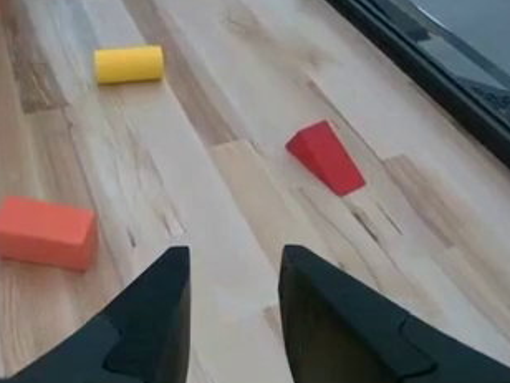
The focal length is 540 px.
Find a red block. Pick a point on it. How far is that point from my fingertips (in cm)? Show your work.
Where the fingertips would meet: pixel (237, 271), depth ≈ 10.9 cm
Red block: pixel (317, 148), depth ≈ 41.6 cm
Forward = object depth − fingertip depth = 41.6 − 10.9 = 30.7 cm
Right of the fingertips ≈ 9.1 cm
Down from the fingertips ≈ -4.3 cm
Total distance = √(forward² + right² + down²) = √(30.7² + 9.1² + (-4.3)²) = 32.3 cm
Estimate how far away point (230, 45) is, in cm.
54.4
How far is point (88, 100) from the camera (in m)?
0.472
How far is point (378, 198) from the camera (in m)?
0.404
